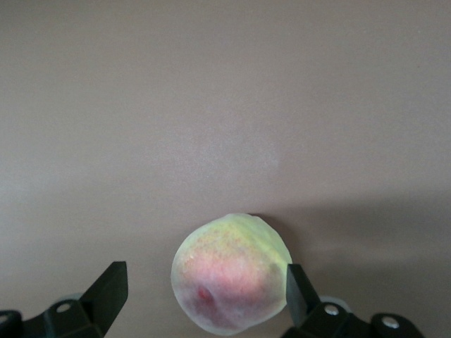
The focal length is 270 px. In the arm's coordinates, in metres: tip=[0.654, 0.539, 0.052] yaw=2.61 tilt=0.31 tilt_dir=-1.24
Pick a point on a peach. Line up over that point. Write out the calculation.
Peach: at (229, 282)
Where the gripper would land: (212, 266)
Error right in the image: about 0.011 m
Error up in the image: about -0.009 m
Image right, in the arm's axes = (cos(yaw), sin(yaw)) = (cos(2.61), sin(2.61)) = (-0.862, 0.507)
Image up, in the arm's axes = (-sin(yaw), cos(yaw)) = (-0.507, -0.862)
Move = error right * image right + error up * image up = 0.011 * (-0.862, 0.507) + (-0.009) * (-0.507, -0.862) = (-0.005, 0.013) m
New position = tip + move = (0.654, 0.539) + (-0.005, 0.013) = (0.649, 0.552) m
Distance to move = sqrt((-0.005)^2 + 0.013^2) = 0.014 m
Lined up before moving (within 0.02 m)? 0.014 < 0.02, so yes
